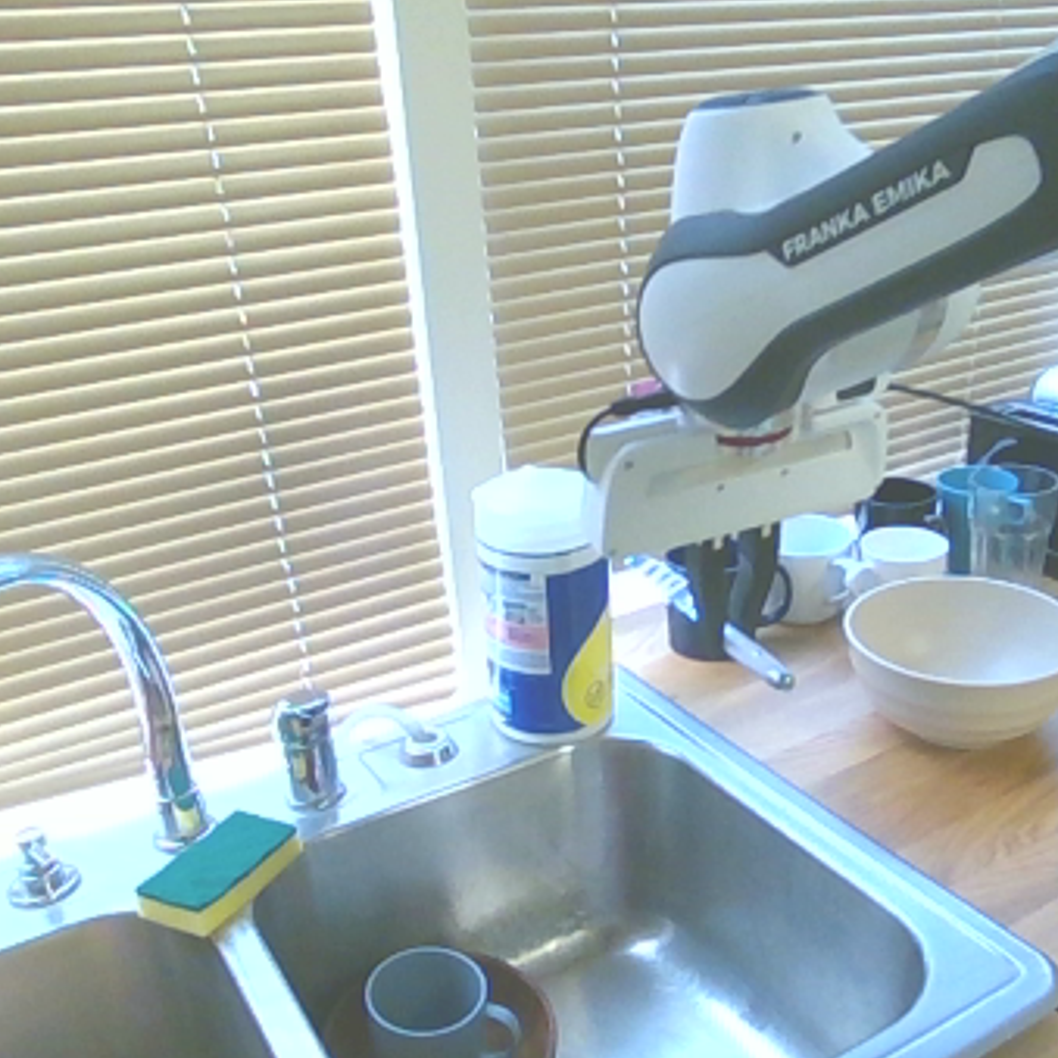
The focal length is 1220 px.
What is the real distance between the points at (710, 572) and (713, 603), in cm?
2.7
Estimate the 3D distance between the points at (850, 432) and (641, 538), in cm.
14.9
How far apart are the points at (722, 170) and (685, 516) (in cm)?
20.3
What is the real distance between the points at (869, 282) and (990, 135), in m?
0.072
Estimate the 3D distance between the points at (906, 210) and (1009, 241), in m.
0.042
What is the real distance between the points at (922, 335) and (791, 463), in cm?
16.7
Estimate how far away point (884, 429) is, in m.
0.754
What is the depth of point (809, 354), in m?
0.519
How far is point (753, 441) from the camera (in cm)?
70.9
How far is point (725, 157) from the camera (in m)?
0.622
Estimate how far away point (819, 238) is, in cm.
49.0
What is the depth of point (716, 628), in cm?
80.4
